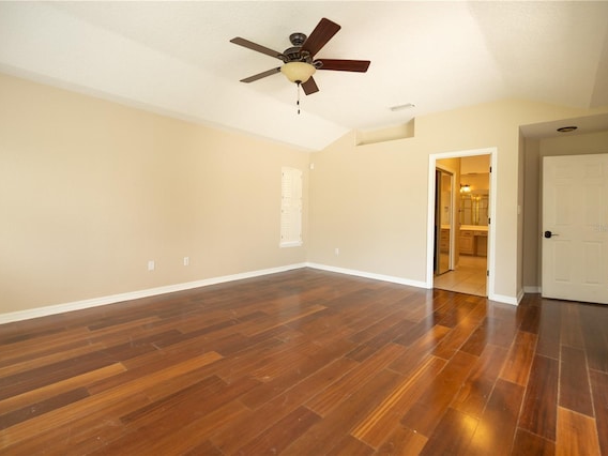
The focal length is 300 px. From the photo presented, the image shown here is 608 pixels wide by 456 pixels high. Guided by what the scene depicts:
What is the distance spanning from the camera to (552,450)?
1.65 metres

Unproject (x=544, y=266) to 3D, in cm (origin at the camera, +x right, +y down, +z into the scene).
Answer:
(361, 57, 471)

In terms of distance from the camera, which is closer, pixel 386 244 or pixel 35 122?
pixel 35 122

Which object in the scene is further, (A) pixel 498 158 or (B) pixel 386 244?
(B) pixel 386 244

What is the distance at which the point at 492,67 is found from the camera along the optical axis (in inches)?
134

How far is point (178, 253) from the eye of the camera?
14.7 ft

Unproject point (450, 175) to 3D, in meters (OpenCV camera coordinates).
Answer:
(3.15, -1.15, 6.68)

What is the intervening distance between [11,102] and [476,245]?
999 cm

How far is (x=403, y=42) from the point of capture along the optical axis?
2975 millimetres

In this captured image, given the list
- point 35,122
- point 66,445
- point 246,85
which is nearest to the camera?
point 66,445

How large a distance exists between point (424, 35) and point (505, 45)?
0.72 meters

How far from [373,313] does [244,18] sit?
11.1 ft

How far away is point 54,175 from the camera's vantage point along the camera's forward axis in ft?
10.8

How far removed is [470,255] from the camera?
8795 millimetres

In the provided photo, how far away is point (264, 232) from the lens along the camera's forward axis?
5817 millimetres

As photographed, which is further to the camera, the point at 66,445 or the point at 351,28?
the point at 351,28

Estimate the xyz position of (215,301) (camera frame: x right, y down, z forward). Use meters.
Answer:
(-1.22, 1.00, 4.06)

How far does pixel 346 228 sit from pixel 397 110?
2329mm

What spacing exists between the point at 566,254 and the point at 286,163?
4816mm

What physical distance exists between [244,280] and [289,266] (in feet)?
4.33

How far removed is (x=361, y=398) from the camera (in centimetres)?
203

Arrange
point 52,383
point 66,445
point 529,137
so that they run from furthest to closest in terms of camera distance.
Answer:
1. point 529,137
2. point 52,383
3. point 66,445

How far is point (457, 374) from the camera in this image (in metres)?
2.39
